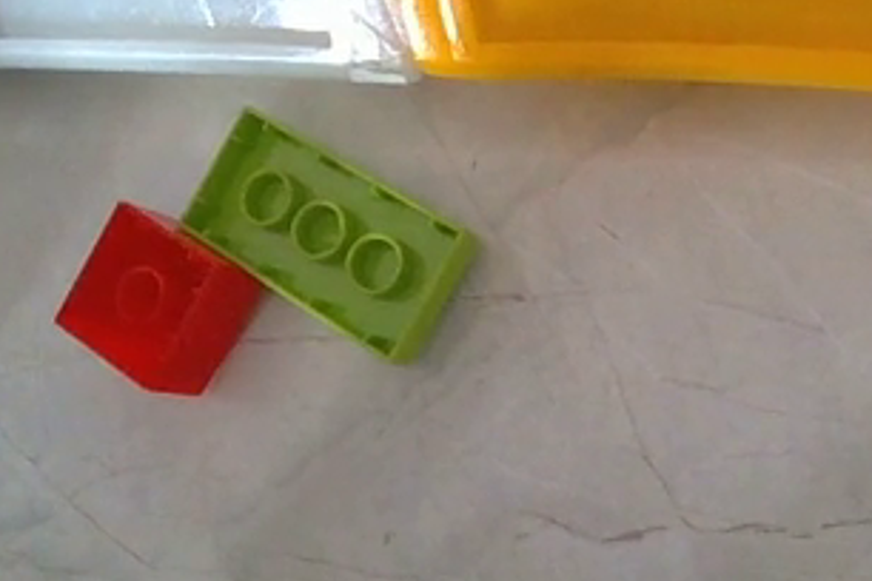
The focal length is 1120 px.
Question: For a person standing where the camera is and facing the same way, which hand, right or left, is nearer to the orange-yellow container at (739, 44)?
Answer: Right.

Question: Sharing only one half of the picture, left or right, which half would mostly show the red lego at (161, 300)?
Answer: Left.

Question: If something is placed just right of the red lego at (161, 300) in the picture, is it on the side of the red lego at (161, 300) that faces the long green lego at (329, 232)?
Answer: Yes.

